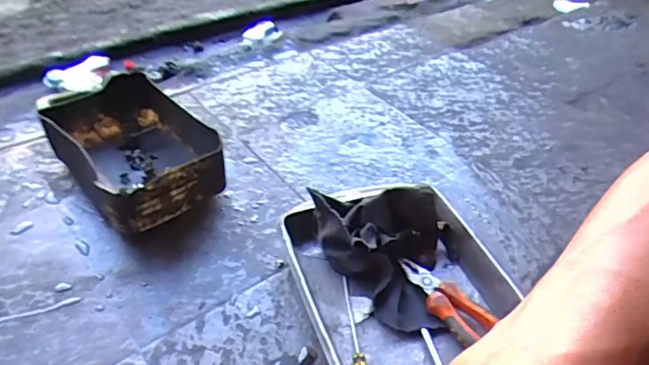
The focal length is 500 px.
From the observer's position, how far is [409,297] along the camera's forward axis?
1.990ft

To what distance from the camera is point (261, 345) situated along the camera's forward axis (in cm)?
57.7

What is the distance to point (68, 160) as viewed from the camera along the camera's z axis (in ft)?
2.433

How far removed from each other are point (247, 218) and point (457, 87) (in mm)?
517

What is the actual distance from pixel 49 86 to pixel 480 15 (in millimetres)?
1082

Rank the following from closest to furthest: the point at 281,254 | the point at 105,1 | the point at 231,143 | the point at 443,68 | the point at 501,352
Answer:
the point at 501,352, the point at 281,254, the point at 231,143, the point at 443,68, the point at 105,1

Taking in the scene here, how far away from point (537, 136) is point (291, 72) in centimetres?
49.0

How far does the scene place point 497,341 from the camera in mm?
218

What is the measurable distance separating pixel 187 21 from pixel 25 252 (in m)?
0.761

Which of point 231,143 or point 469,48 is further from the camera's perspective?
point 469,48

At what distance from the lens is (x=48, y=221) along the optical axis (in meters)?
0.706

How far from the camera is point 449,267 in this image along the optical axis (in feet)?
2.184

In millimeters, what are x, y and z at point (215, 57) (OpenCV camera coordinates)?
(-245, -283, 1140)

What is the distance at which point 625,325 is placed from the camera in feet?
0.642

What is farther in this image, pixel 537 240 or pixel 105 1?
pixel 105 1

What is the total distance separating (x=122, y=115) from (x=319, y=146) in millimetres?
335

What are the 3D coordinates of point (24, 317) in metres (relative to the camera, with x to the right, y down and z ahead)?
(-0.351, 0.159, 0.591)

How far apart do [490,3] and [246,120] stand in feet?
2.964

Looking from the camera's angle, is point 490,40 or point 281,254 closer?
point 281,254

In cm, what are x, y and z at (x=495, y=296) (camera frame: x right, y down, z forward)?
(20.9, 13.9, 61.5)

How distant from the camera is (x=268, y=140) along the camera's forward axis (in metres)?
0.859

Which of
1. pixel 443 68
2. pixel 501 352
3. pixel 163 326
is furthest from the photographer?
pixel 443 68

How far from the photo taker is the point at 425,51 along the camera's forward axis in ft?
3.656
